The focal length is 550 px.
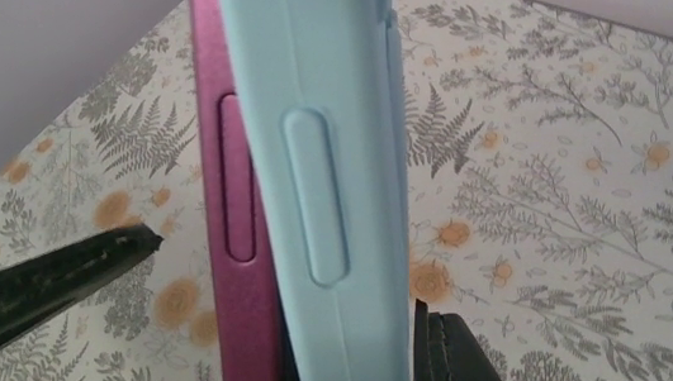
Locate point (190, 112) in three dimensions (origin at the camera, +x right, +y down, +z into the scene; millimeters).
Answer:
(-148, -82, 575)

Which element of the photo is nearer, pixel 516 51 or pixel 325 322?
pixel 325 322

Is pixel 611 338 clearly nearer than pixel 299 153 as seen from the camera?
No

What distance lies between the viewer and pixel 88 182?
58.3 centimetres

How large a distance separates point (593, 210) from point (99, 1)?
24.82 inches

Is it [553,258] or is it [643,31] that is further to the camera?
[643,31]

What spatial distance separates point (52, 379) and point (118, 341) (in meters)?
0.062

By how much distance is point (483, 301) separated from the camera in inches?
13.59

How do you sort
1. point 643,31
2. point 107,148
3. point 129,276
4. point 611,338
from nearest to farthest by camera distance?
point 611,338
point 643,31
point 129,276
point 107,148

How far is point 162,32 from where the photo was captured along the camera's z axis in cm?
68.4

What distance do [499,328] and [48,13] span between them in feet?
2.055

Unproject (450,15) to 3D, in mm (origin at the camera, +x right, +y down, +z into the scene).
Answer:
(107, -163, 490)

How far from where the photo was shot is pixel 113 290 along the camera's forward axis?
488 millimetres

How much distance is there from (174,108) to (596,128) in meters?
0.421

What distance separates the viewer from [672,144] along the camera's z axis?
341mm

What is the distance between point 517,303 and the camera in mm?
335

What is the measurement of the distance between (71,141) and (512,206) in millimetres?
500

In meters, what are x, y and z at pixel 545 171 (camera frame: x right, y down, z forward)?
(0.148, -0.013, 0.371)

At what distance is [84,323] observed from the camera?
19.01 inches

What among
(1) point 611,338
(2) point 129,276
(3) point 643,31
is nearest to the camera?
(1) point 611,338

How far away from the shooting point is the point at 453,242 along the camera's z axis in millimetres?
375

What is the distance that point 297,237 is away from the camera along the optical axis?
0.171 ft

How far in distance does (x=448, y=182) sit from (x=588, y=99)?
122 mm
